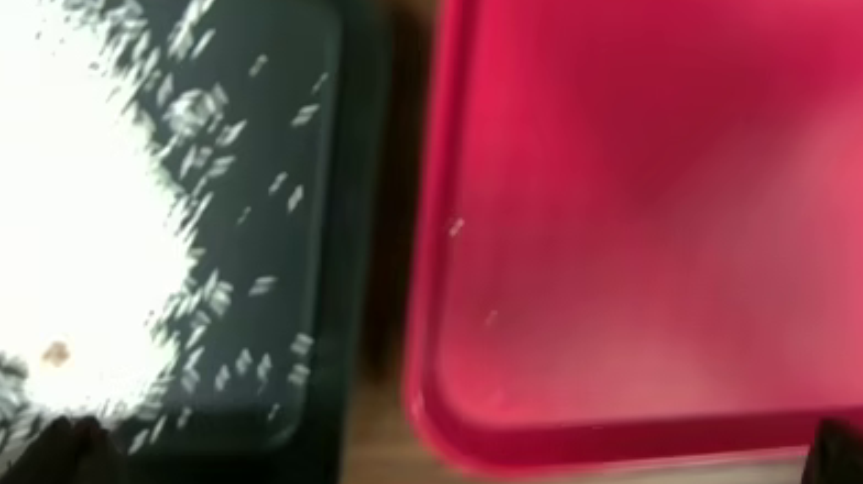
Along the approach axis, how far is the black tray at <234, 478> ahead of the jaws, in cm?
approx. 11.7 centimetres
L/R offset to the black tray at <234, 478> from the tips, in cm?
8.3 centimetres to the left
